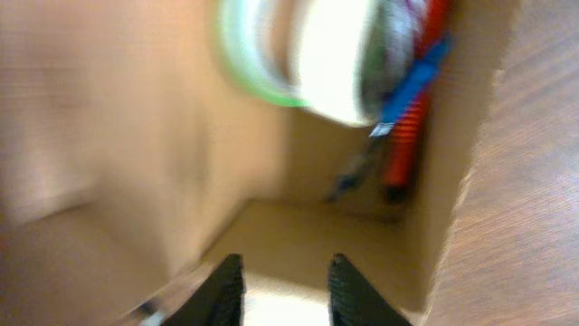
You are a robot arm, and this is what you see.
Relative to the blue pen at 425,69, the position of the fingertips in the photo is lower.
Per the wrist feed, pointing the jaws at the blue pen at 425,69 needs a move up.
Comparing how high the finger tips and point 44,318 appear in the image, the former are higher.
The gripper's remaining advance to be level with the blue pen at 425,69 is 11.8cm.
